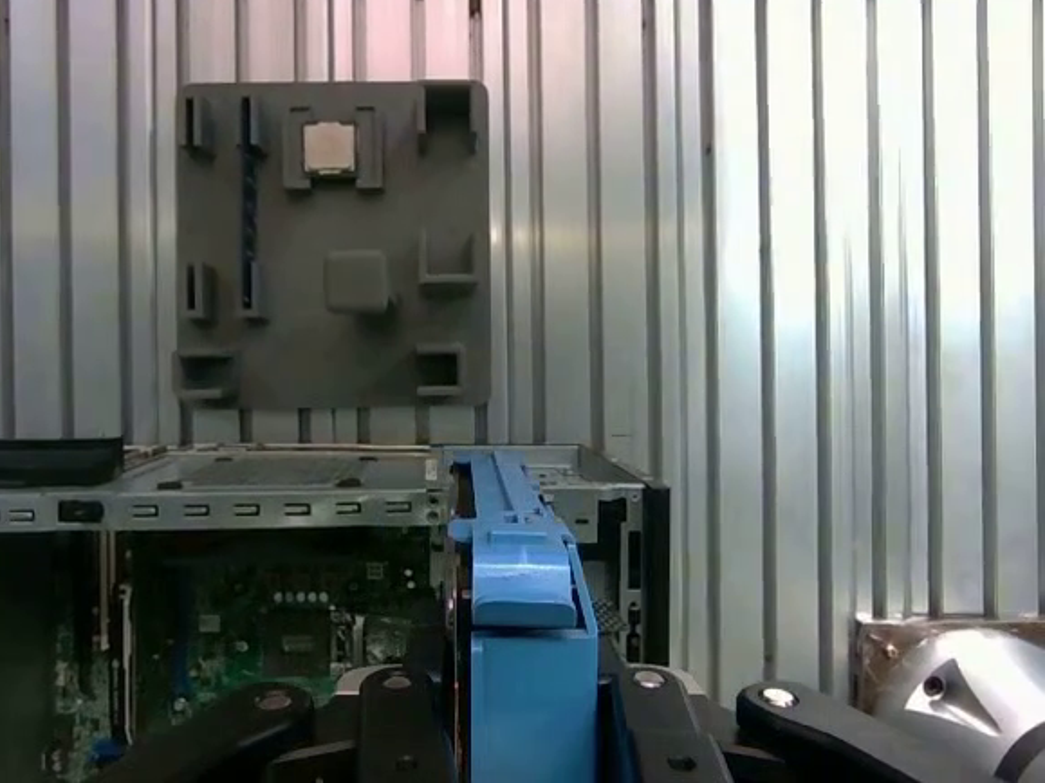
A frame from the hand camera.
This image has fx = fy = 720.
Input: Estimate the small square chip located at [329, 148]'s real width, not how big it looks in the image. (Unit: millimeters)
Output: Roughly 33mm.
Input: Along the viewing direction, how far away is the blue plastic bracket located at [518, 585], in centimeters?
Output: Approximately 12.3cm.
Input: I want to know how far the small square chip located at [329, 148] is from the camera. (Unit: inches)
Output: It's about 18.3in away.
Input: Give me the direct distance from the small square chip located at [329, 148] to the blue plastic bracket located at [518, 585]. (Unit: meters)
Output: That's roughly 0.397m.
